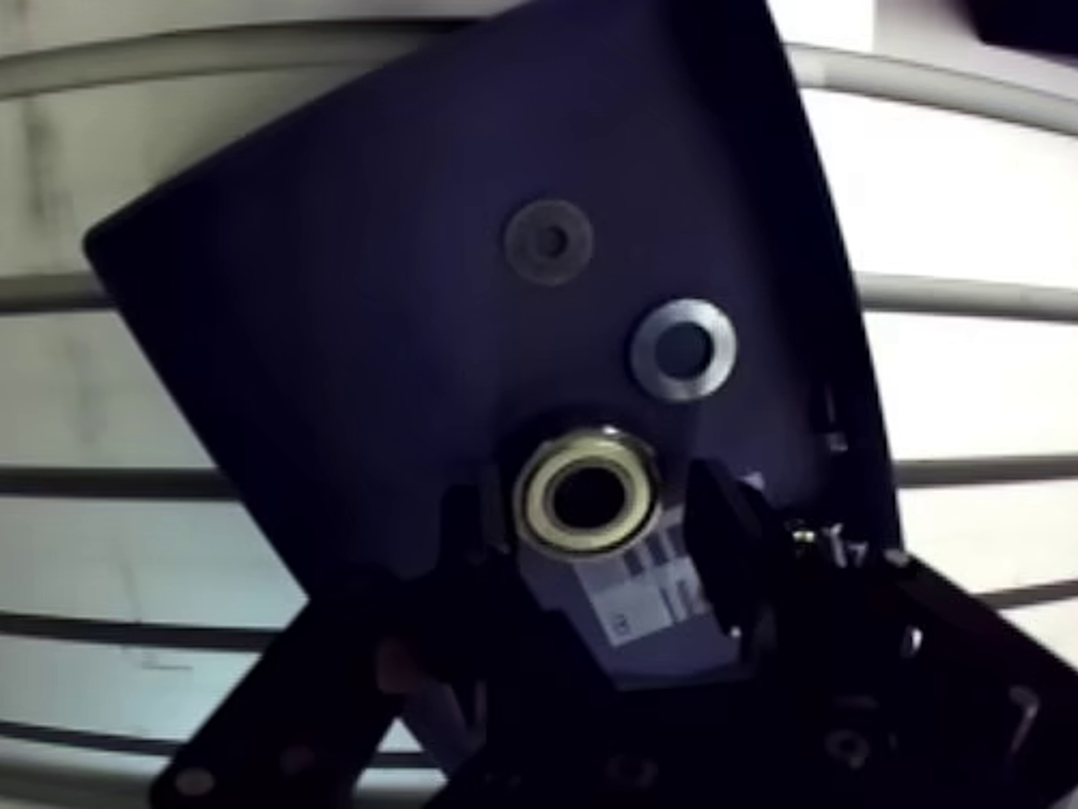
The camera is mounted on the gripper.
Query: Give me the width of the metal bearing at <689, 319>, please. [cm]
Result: 2.3 cm
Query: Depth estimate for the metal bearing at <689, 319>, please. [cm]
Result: 16.7 cm
